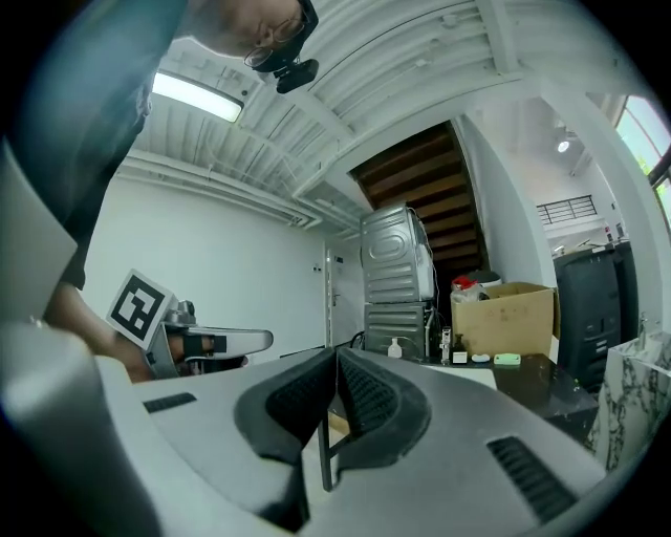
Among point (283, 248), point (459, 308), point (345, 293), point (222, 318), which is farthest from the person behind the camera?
point (345, 293)

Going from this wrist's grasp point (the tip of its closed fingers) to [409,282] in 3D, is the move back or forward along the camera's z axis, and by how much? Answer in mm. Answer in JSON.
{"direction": "forward", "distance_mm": 1020}

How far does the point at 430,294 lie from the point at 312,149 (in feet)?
6.477

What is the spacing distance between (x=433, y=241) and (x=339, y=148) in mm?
1847

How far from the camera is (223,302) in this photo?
171.7 cm

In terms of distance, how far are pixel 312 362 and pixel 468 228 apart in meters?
2.619

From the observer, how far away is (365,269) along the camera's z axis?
55.17 inches

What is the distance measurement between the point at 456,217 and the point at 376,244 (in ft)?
4.684

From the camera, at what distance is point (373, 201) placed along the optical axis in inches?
82.58

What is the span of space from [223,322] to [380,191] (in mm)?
2591

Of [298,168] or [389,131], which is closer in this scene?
[389,131]

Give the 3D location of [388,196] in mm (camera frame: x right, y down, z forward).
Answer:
(689, -984, 1990)

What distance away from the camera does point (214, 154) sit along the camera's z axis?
55.48 inches

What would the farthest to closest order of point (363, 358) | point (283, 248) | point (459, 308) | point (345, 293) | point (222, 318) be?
point (345, 293) > point (283, 248) > point (222, 318) > point (459, 308) > point (363, 358)

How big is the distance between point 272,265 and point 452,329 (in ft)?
7.579

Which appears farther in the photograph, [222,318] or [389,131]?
[222,318]

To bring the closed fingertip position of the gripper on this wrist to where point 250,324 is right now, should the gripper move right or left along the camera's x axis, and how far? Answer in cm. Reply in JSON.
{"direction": "left", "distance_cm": 116.8}

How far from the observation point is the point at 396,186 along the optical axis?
1.774 metres

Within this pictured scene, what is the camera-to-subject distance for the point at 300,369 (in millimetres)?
76

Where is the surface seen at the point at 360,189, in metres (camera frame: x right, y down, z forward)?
(0.305, -1.084, 2.010)

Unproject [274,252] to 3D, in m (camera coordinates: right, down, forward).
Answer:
(-0.998, -0.262, 2.378)

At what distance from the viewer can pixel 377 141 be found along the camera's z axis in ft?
4.233

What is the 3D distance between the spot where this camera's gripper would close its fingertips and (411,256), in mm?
1191

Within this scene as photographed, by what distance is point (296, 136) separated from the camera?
1426mm

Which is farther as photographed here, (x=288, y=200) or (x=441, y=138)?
(x=288, y=200)

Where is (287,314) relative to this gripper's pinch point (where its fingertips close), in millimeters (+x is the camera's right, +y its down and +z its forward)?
(-771, 652, 2249)

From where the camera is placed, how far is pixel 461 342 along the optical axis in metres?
0.614
